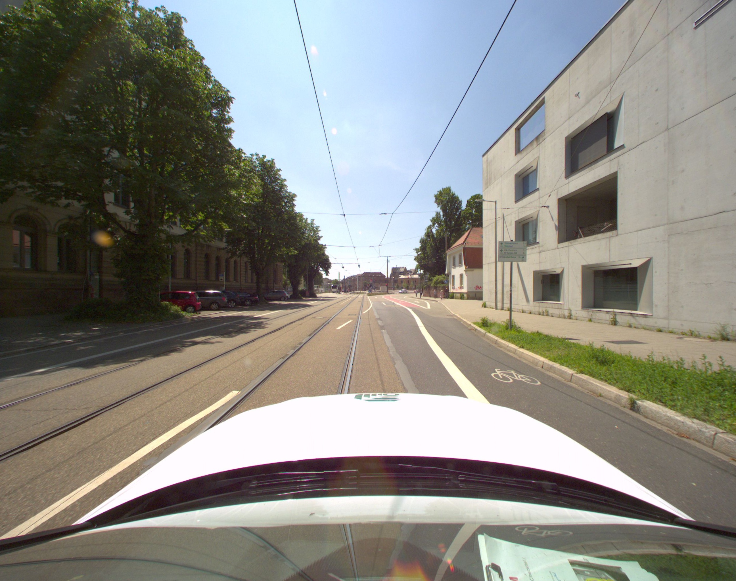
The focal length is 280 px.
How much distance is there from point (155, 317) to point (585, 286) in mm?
21363

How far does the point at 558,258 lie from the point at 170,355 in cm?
1744

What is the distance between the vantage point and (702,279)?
8.55 meters

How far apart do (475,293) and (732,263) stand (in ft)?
104

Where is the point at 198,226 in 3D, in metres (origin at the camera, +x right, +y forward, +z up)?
(-10.72, 16.95, 3.81)

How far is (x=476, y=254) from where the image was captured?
39.6 metres

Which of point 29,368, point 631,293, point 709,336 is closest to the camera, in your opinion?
point 29,368

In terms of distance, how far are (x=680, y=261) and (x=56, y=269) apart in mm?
29561

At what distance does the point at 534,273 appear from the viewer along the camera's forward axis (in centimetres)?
1729

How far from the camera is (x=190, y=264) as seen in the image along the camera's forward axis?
2761 centimetres

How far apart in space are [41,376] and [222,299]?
17784 millimetres

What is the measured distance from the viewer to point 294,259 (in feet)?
137

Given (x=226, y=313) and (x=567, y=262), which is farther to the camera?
(x=226, y=313)

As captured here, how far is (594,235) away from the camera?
12.7 meters

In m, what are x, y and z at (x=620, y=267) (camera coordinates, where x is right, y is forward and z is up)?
(10.56, 11.76, 0.92)

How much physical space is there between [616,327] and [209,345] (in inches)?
563

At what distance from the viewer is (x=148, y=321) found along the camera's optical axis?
43.7 feet

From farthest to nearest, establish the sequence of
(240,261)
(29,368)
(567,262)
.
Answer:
(240,261) > (567,262) > (29,368)

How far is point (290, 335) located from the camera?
8.92m

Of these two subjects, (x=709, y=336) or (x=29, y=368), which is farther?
(x=709, y=336)

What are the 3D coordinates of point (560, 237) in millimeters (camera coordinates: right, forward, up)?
(10255, 15034, 2750)

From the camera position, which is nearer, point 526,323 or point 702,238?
point 702,238

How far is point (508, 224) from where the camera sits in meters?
20.4
